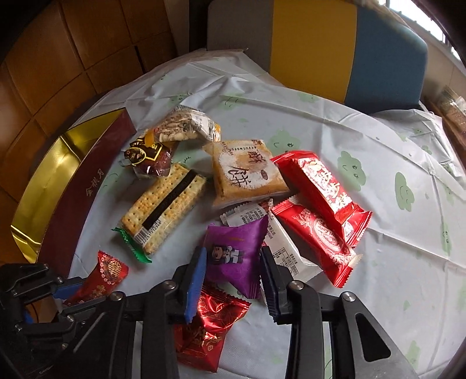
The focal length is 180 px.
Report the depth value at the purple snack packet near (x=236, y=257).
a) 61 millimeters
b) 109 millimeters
b
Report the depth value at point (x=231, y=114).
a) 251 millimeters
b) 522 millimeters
a
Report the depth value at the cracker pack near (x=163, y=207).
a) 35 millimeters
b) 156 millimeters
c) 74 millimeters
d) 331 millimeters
b
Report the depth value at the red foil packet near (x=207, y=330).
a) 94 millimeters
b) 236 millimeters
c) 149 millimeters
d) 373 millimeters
a
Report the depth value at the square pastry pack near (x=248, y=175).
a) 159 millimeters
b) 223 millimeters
a
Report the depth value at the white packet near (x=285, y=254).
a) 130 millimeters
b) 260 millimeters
a
